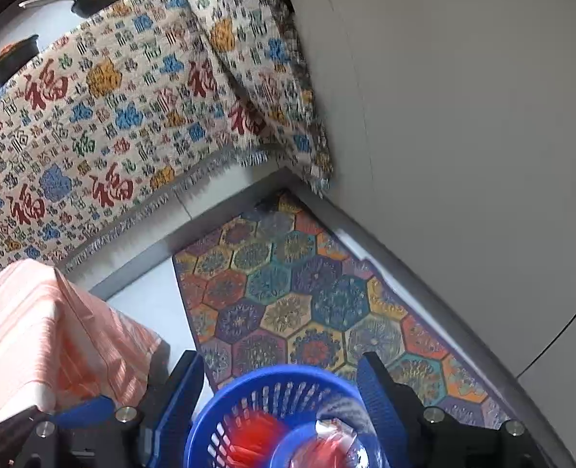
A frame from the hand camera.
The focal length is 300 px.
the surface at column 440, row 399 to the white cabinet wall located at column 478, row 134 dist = 0.444 m.
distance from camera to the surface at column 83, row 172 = 0.621 m.
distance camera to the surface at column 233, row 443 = 0.333 m.
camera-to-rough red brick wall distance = No rough red brick wall in this image.
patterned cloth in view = 1.
